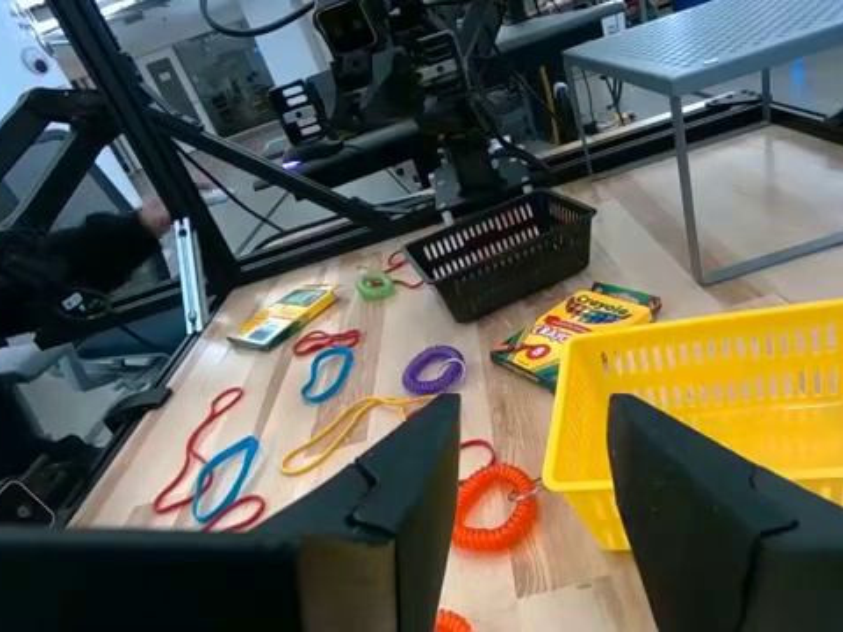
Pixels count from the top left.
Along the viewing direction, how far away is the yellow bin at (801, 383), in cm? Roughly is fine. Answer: roughly 30 cm
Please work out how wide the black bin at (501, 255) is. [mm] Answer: roughly 147 mm
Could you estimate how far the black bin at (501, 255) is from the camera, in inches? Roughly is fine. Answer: roughly 18 in
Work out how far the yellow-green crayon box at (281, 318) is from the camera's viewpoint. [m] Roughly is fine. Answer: roughly 0.60 m
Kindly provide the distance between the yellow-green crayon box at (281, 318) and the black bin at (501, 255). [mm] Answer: roughly 269 mm
